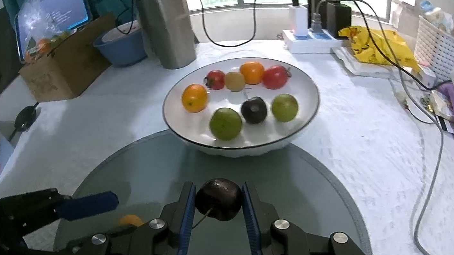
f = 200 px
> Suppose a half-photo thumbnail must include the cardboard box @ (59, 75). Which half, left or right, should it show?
left
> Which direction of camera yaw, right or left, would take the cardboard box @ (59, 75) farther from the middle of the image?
right
